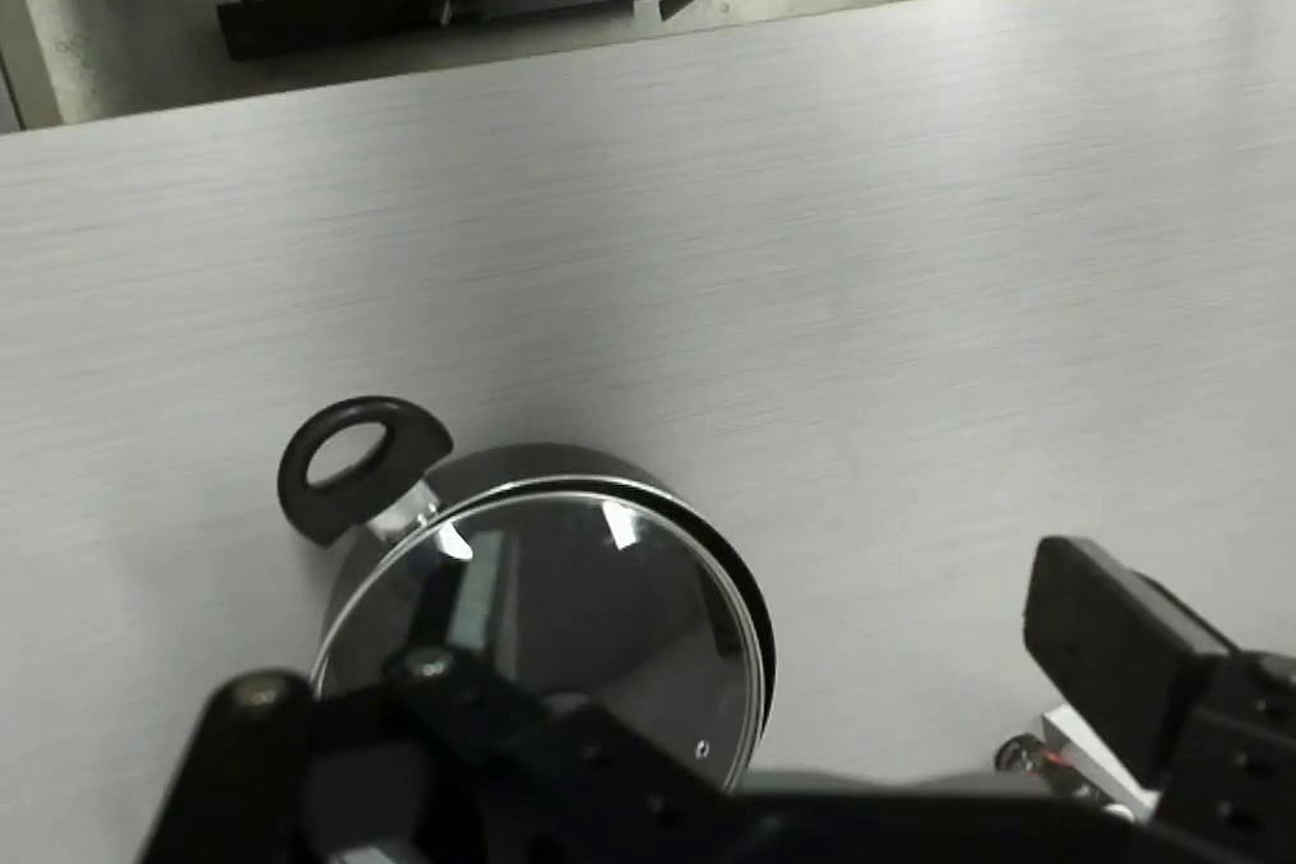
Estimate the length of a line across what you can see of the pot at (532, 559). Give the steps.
Real size ~ 25.1 cm
Edges: (298, 532), (771, 642)
Apparent size = sqrt((771 - 298)**2 + (642 - 532)**2) = 486 px
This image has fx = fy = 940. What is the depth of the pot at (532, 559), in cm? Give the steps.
Distance = focal length * real size / apparent size = 940 * 25.1 / 486 = 48.5 cm
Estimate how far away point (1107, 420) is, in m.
0.656
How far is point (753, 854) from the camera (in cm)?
7.8
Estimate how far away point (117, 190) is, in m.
0.479
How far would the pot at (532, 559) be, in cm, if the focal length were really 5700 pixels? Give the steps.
Distance = focal length * real size / apparent size = 5700 * 25.1 / 486 = 294.4 cm
